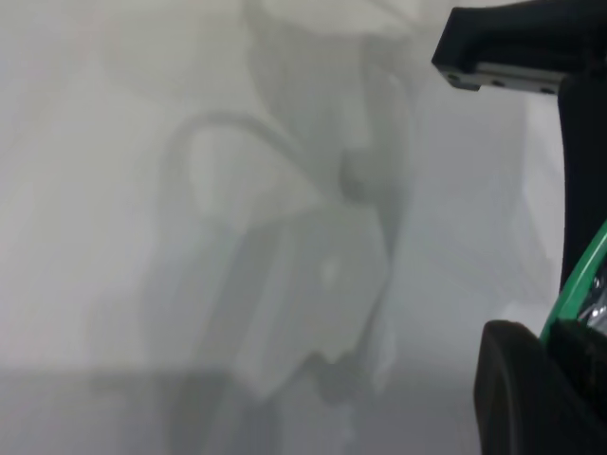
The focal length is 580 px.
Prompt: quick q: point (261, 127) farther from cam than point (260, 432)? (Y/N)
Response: Y.

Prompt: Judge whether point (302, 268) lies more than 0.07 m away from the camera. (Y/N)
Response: Y.

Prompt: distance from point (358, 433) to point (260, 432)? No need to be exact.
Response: 0.03 m.

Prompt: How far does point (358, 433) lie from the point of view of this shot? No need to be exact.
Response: 0.15 m.

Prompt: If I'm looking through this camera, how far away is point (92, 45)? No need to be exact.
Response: 0.16 m.

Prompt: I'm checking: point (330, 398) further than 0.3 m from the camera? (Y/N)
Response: N.

